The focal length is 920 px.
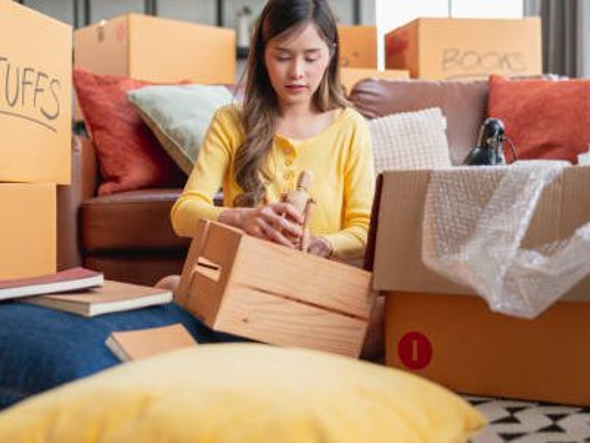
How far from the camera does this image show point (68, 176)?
1976 mm

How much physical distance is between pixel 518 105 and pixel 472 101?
15cm

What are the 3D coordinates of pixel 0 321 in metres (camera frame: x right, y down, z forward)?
(-0.40, 0.13, 1.23)

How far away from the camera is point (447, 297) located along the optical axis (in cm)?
129

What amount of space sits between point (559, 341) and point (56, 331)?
0.66m

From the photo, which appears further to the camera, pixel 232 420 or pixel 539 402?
pixel 539 402

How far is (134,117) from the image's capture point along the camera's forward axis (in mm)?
2332

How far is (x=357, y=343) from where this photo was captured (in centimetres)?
134

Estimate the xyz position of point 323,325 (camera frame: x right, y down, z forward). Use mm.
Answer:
(41, 148, 1313)

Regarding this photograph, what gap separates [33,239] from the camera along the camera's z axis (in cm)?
178

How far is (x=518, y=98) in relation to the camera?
2.33 metres

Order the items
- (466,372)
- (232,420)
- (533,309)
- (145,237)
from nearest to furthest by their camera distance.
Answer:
(232,420) → (533,309) → (466,372) → (145,237)

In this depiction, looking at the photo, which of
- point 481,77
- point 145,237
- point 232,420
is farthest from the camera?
point 481,77

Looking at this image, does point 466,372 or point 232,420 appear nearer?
point 232,420

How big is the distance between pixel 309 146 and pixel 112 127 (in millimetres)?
743

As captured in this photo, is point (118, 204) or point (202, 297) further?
point (118, 204)

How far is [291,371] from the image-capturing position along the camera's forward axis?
85 centimetres

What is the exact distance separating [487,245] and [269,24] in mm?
746

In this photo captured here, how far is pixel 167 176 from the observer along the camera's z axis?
232 centimetres

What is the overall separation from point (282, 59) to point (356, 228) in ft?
1.11

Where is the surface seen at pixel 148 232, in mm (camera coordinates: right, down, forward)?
(-332, 25, 2078)

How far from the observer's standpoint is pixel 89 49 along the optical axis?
369cm

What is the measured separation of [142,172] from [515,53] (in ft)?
5.48
